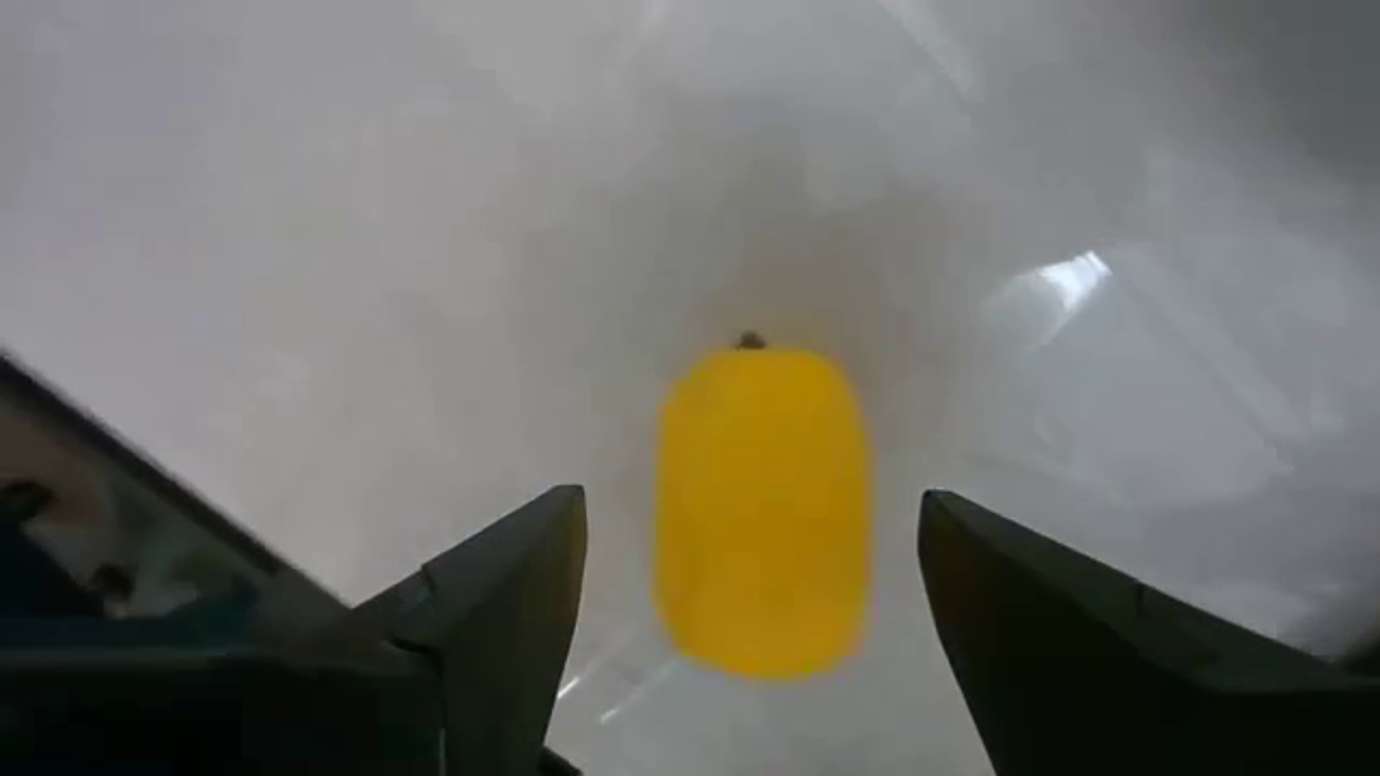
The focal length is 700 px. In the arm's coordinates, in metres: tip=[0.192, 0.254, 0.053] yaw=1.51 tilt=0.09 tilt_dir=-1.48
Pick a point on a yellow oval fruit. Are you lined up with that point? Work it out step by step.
Yellow oval fruit: at (764, 477)
Going straight down, the gripper lands at: (762, 455)
Offset right in the picture ≈ 0.000 m
Offset up in the picture ≈ -0.004 m
Picture right, in the arm's axes = (cos(yaw), sin(yaw)) = (cos(1.51), sin(1.51)) = (0.061, 0.998)
Picture up, in the arm's axes = (-sin(yaw), cos(yaw)) = (-0.998, 0.061)
Move = offset right * picture right + offset up * picture up = 0.000 * (0.061, 0.998) + (-0.004) * (-0.998, 0.061) = (0.004, 0.000) m
Target = tip + move = (0.192, 0.254) + (0.004, 0.000) = (0.196, 0.254) m
Length of the move = sqrt(0.004^2 + 0.000^2) = 0.004 m
Lined up (within 0.02 m)? 0.004 < 0.02, so yes
